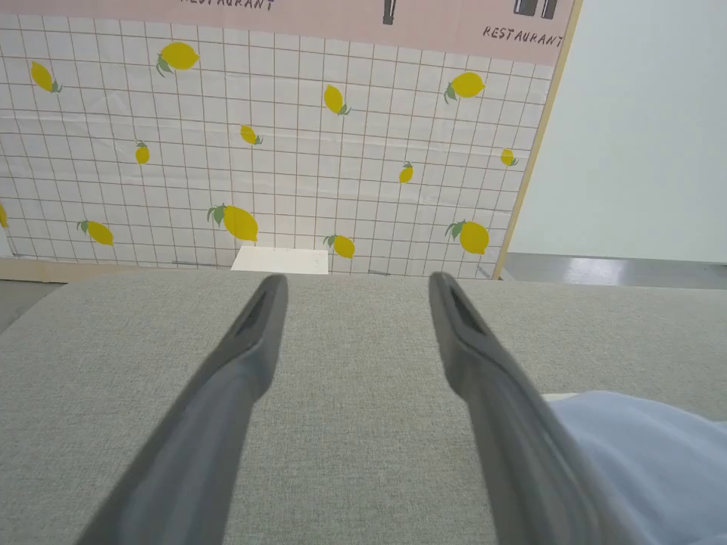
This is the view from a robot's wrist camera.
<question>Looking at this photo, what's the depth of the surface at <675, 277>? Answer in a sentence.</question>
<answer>By my estimate, the surface at <675, 277> is 1291 millimetres from the camera.</answer>
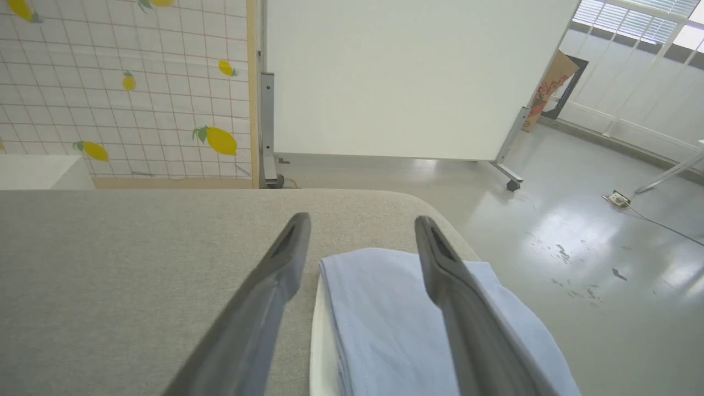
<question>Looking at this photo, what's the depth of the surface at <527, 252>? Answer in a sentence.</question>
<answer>By my estimate, the surface at <527, 252> is 928 millimetres from the camera.</answer>
